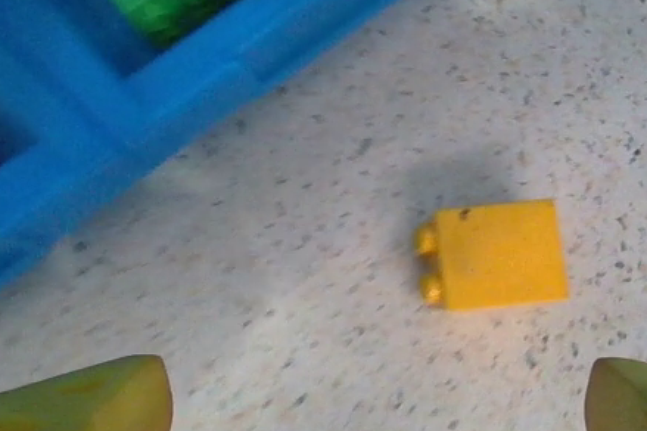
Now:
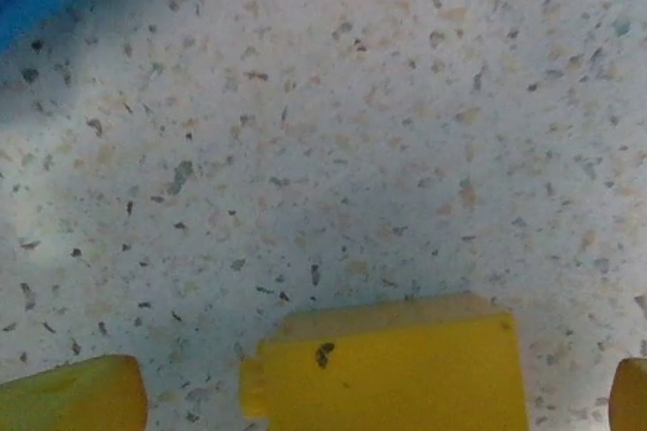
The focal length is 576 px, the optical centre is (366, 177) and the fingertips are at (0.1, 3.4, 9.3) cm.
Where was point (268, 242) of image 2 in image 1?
[413, 183]
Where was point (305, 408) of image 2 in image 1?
[455, 239]
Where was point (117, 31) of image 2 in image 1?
[331, 68]
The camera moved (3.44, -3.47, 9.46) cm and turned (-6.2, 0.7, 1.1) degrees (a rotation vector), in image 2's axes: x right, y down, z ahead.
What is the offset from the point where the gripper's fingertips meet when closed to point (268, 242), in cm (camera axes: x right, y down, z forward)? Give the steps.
In image 1: (413, 183)
Lens distortion: small
With the camera's turn undone = (413, 183) rotated by (6.2, -0.7, -1.1) degrees = (406, 120)
Disparity in x = 406 - 268 = 138 px
Pixels from centre = 406 - 366 = 40 px
Depth = (focal length * move right - pixels from centre * move ahead) / disparity = (576 * 3.44 - 40 * 9.46) / 138 = (1981.44 - 378.4) / 138 = 1603.04 / 138 = 11.6 cm
Right of the camera = (x - centre x) * depth / focal length = (268 - 366) * 11.6 / 576 = -2.0 cm
Down from the camera = (y - centre y) * depth / focal length = (242 - 177) * 11.6 / 576 = 1.3 cm
Offset = (right, down, depth) - fingertips = (-2.0, 1.3, 11.6) - (0.1, 3.4, 9.3) = (-2.1, -2.1, 2.3) cm
Would the fingertips close on that exact spot? no
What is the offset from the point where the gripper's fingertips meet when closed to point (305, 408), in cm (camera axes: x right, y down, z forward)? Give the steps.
In image 1: (455, 239)
Lens distortion: small
With the camera's turn undone = (455, 239) rotated by (6.2, -0.7, -1.1) degrees = (448, 175)
Disparity in y = 175 - 408 = -233 px
Pixels from centre = 175 - 177 = -2 px
Depth = (focal length * move down - pixels from centre * move ahead) / disparity = (576 * (-3.47) - (-2) * 9.46) / (-233) = (-1998.72 - (-18.92)) / (-233) = -1979.8 / (-233) = 8.5 cm
Right of the camera = (x - centre x) * depth / focal length = (305 - 366) * 8.5 / 576 = -0.9 cm
Down from the camera = (y - centre y) * depth / focal length = (408 - 177) * 8.5 / 576 = 3.4 cm
Offset = (right, down, depth) - fingertips = (-0.9, 3.4, 8.5) - (0.1, 3.4, 9.3) = (-1.0, 0.0, -0.8) cm
Would the fingertips close on that exact spot? yes
